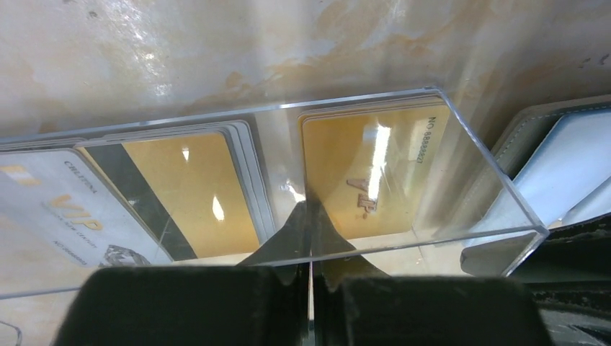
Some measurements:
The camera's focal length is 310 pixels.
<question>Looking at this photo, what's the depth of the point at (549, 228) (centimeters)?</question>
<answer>about 19.2 centimeters</answer>
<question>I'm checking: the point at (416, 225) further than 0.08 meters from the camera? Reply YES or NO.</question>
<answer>YES</answer>
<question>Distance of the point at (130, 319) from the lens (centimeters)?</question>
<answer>about 3.0 centimeters</answer>
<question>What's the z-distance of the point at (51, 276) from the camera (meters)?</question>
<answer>about 0.191 meters</answer>
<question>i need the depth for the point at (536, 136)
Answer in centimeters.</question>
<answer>about 11.8 centimeters</answer>
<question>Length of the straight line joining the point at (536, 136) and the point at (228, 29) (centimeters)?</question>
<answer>about 11.8 centimeters</answer>
